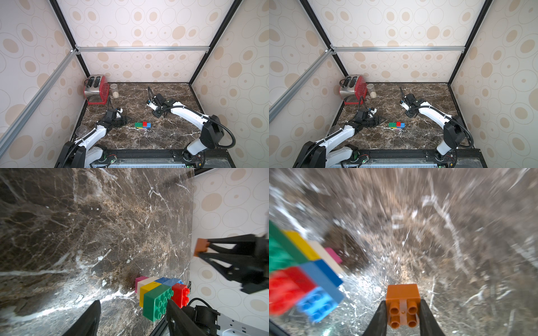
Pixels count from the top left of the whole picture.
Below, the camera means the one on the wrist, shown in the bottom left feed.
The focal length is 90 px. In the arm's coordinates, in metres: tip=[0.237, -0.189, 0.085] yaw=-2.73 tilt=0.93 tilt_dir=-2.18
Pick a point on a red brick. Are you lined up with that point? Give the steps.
Red brick: pixel (179, 294)
Going straight down, the gripper lands at: (96, 285)
Offset right in the picture ≈ 0.111 m
Offset up in the picture ≈ -0.024 m
Picture right, in the arm's axes = (cos(yaw), sin(yaw)) = (cos(-2.73), sin(-2.73)) = (-0.916, -0.400)
Picture up, in the arm's axes = (-sin(yaw), cos(yaw)) = (0.400, -0.916)
Move = offset right · picture right + offset up · picture up = 0.111 · (-0.916, -0.400) + (-0.024) · (0.400, -0.916) = (-0.111, -0.022) m
Goal = tip + move = (0.237, -0.189) + (-0.111, -0.022) = (0.126, -0.211) m
Distance to move = √((-0.111)² + (-0.022)²) = 0.113 m
Lined up (within 0.02 m)? 0.113 ≥ 0.02, so no
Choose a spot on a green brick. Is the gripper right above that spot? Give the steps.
Green brick: pixel (157, 302)
Going straight down, the gripper lands at: (96, 285)
Offset right in the picture ≈ 0.051 m
Offset up in the picture ≈ -0.018 m
Picture right, in the arm's axes = (cos(yaw), sin(yaw)) = (cos(-2.73), sin(-2.73)) = (-0.916, -0.400)
Picture up, in the arm's axes = (-sin(yaw), cos(yaw)) = (0.400, -0.916)
Move = offset right · picture right + offset up · picture up = 0.051 · (-0.916, -0.400) + (-0.018) · (0.400, -0.916) = (-0.054, -0.004) m
Goal = tip + move = (0.237, -0.189) + (-0.054, -0.004) = (0.183, -0.193) m
Distance to move = √((-0.054)² + (-0.004)²) = 0.054 m
Lined up (within 0.02 m)? 0.054 ≥ 0.02, so no
